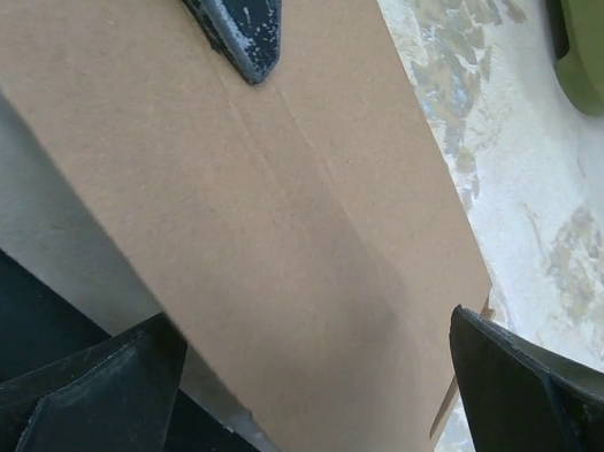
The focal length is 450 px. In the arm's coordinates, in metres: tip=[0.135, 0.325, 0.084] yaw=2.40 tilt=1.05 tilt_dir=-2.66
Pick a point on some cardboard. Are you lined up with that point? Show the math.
Cardboard: at (287, 214)
Going straight down, the gripper lands at: (316, 319)
Gap right in the picture ≈ -0.019 m
Gap up in the picture ≈ 0.030 m
Picture right, in the arm's axes = (cos(yaw), sin(yaw)) = (cos(2.40), sin(2.40)) = (-0.737, 0.675)
Picture up, in the arm's axes = (-sin(yaw), cos(yaw)) = (-0.675, -0.737)
Move = gap right * picture right + gap up * picture up = -0.019 * (-0.737, 0.675) + 0.030 * (-0.675, -0.737) = (-0.006, -0.035) m
Target = tip + move = (0.135, 0.325) + (-0.006, -0.035) = (0.129, 0.290) m
Length of the move = sqrt((-0.006)^2 + (-0.035)^2) = 0.036 m
Lined up (within 0.02 m)? 0.036 >= 0.02, so no
